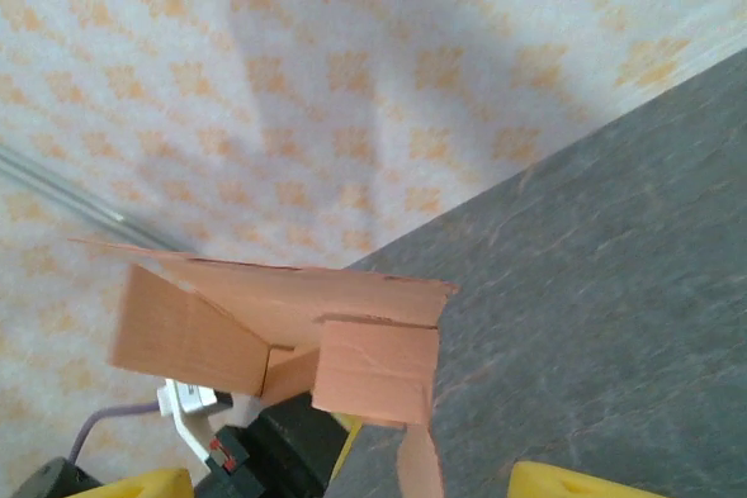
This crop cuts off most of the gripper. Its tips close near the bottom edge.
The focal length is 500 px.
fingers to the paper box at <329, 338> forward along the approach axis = 9.9 centimetres
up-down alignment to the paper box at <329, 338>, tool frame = 2.6 centimetres down
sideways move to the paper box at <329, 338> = 0.7 centimetres left
